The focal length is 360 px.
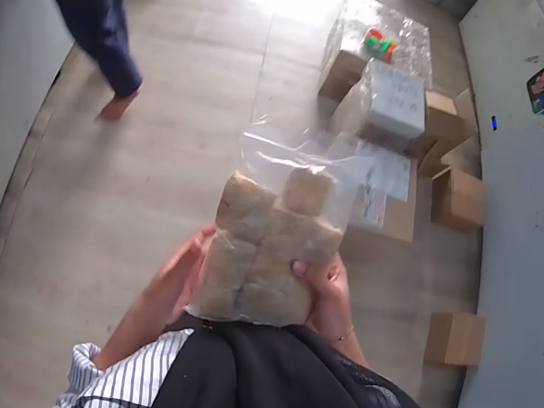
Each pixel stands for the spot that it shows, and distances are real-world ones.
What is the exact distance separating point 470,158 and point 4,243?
2.31 metres

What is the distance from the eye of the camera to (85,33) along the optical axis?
1.10 metres

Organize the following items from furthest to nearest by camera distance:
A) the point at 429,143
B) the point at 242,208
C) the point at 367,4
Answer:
the point at 367,4 → the point at 429,143 → the point at 242,208

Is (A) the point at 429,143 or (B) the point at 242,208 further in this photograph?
(A) the point at 429,143

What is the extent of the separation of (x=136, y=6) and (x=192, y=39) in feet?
1.63

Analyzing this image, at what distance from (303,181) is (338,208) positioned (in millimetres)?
55

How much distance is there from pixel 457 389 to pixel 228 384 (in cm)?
192.7

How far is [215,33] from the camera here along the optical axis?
5.369 ft

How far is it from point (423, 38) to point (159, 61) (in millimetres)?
1342

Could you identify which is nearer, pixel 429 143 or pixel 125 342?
pixel 125 342

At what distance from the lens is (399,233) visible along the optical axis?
112.6cm

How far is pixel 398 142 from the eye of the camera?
1.31m

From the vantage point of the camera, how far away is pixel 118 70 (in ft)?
4.29

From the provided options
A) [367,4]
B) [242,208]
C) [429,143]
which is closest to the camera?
[242,208]

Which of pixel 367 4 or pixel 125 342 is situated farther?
pixel 367 4

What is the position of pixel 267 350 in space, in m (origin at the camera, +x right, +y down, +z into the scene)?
(-0.001, 0.115, 0.264)

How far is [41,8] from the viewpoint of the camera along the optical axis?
0.88 m

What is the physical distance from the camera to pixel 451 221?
1577 millimetres

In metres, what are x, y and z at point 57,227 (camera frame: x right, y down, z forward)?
(-0.877, 0.095, 1.271)

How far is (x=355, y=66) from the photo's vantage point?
145.1 cm

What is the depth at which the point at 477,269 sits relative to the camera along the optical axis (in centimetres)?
157.7

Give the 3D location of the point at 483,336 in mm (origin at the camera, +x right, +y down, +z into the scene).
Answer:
(1011, 595, 1361)

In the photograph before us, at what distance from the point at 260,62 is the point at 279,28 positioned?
0.32 metres
